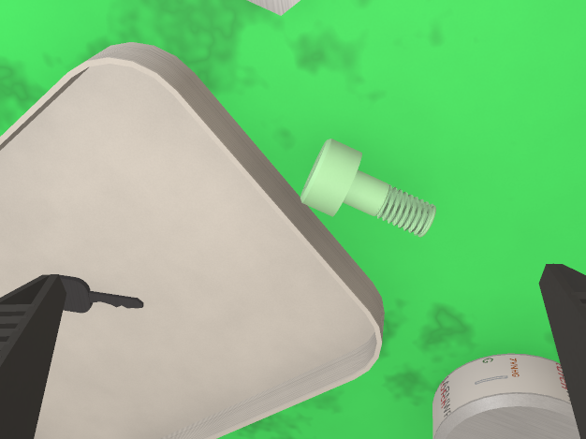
Of the two candidates, the key at pixel (86, 297) and the bolt at pixel (361, 191), the one nearest the TCP is the bolt.
Of the two candidates, the tray at pixel (157, 242) and the spot at pixel (153, 358), the one nearest the TCP is the tray at pixel (157, 242).
Of the two candidates, the spot at pixel (581, 41) and the can at pixel (505, 402), the one nearest the TCP is the spot at pixel (581, 41).
Measured left/right from the fingertips, the spot at pixel (48, 77) sits 11.4 centimetres left.
Ignoring sideways offset, the spot at pixel (48, 77) is ahead of the fingertips along the gripper's pointing direction by 17.1 centimetres.
